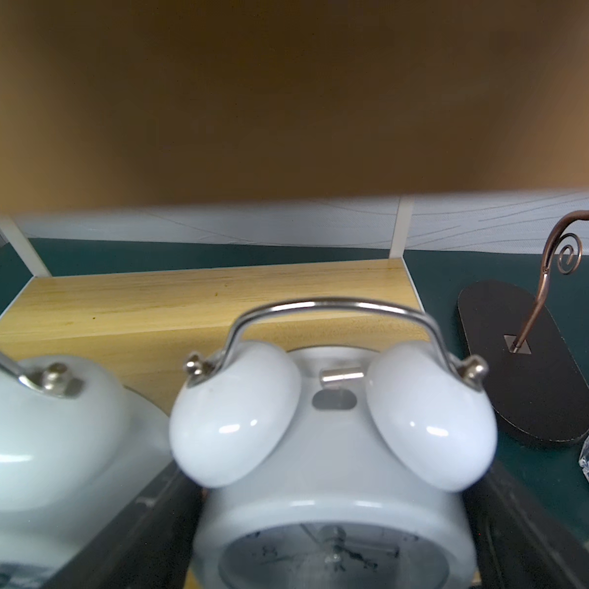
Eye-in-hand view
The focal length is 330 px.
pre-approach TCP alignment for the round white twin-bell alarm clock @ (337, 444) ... Left by 0 cm, up by 2 cm.
